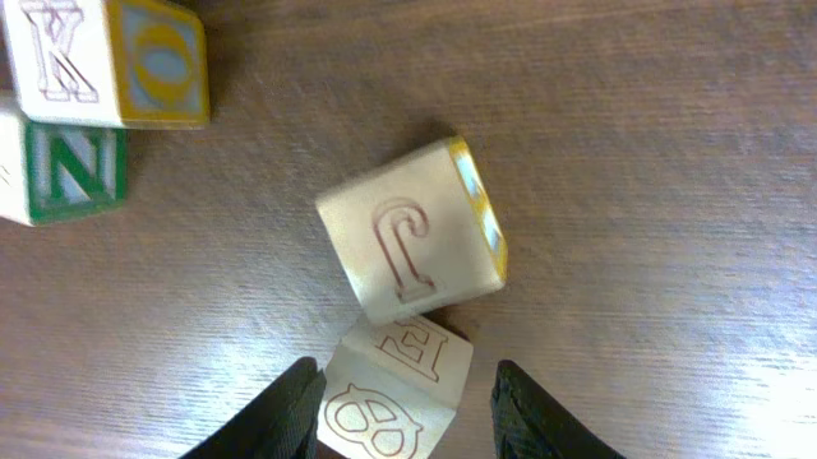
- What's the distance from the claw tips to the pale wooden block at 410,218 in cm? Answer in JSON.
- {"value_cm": 3.9}
